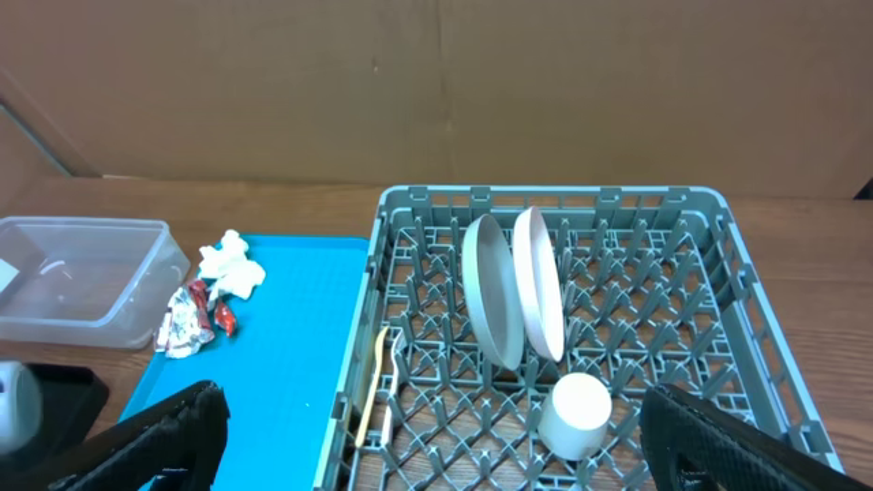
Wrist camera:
- How far does the arm still need to advance before the fingertips are even with the white plate seen at (478, 261)?
- 34.4 centimeters
- In the left-right direction, how far is the white plate seen at (478, 261) from the fingers?
- right 4.5 centimeters
